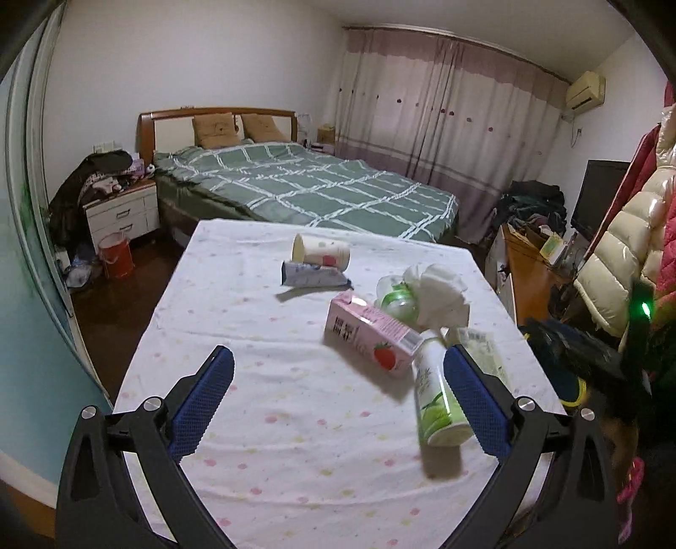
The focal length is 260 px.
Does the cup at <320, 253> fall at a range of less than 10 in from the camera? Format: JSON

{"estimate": false}

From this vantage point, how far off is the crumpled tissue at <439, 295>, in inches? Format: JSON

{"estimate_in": 13.3}

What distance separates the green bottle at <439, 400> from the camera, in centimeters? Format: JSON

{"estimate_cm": 22.7}

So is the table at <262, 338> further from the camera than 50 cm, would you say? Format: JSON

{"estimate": false}

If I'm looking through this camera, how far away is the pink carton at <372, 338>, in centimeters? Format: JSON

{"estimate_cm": 30.7}

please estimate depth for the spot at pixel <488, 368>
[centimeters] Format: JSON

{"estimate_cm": 28.8}

